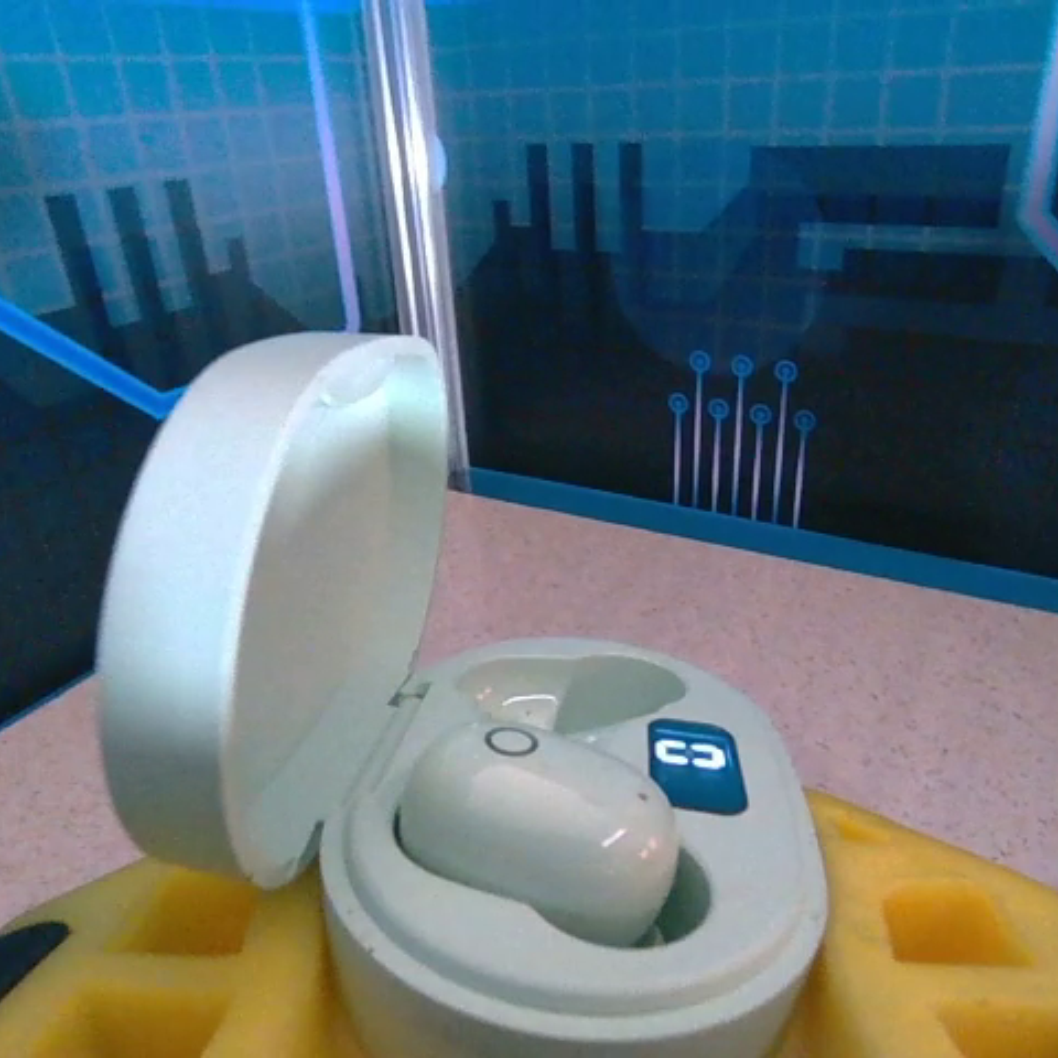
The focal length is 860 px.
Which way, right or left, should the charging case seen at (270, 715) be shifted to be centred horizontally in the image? Right.
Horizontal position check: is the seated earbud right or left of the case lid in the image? Right.
